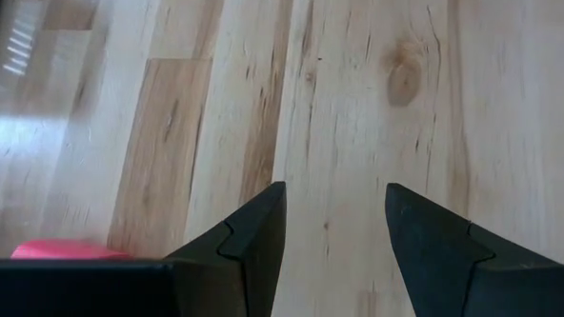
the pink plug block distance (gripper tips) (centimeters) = 13.7
